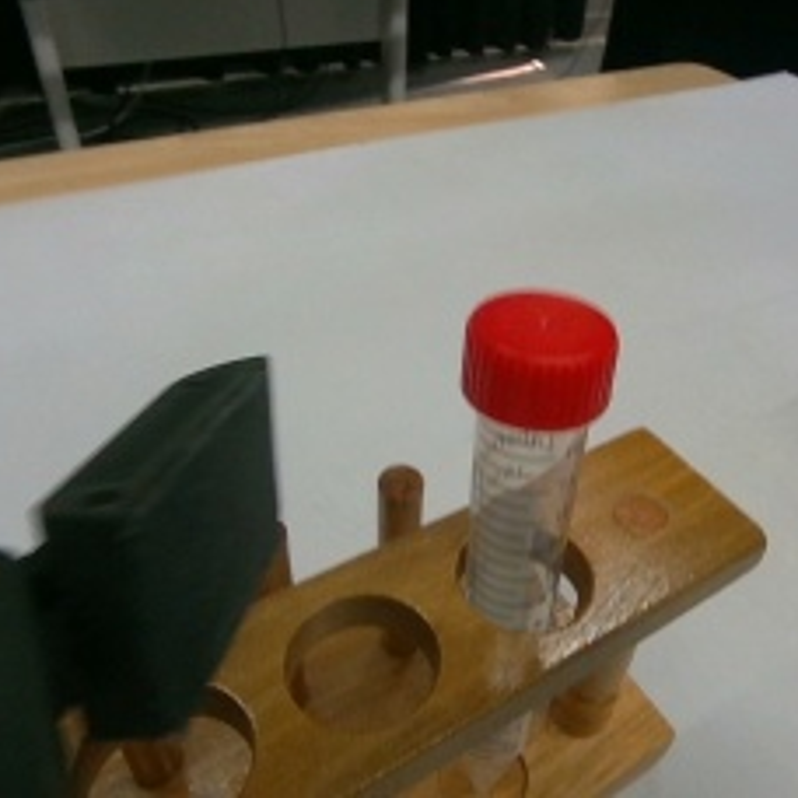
the red cap at (x=540, y=337) distance from lens (metres) ... 0.100
estimated width of the red cap at (x=540, y=337) (metres) ... 0.019
